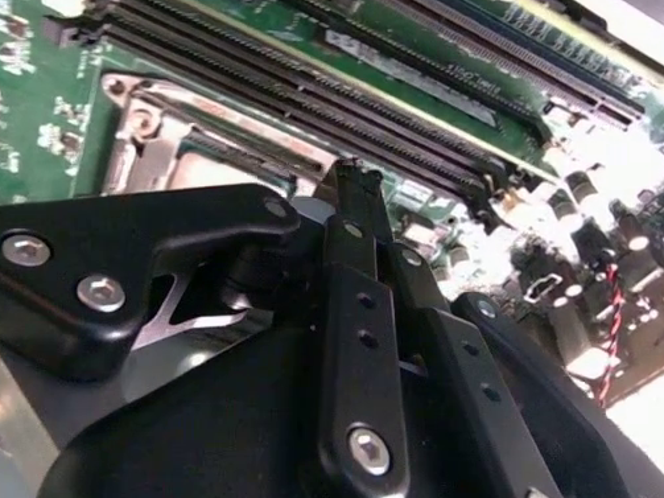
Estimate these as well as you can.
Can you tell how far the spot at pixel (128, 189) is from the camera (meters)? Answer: 0.186 meters
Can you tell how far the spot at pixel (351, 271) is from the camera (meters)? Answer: 0.099 meters
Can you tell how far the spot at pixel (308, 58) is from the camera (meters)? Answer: 0.123 meters
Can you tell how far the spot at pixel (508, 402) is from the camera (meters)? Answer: 0.085 meters
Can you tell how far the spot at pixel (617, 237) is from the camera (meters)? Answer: 0.197 meters
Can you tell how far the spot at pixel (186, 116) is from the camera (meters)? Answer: 0.167 meters
